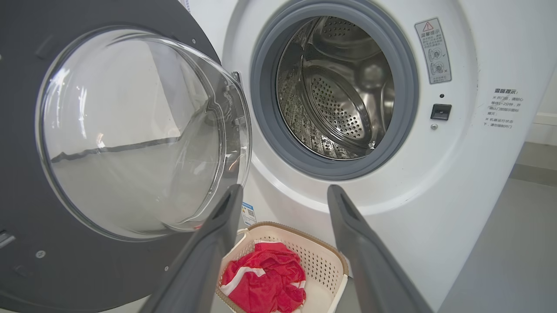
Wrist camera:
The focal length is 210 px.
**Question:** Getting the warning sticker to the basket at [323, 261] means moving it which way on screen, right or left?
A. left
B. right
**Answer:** A

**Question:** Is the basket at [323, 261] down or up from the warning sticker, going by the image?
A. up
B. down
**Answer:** B

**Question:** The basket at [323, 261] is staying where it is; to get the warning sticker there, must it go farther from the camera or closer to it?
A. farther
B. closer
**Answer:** A

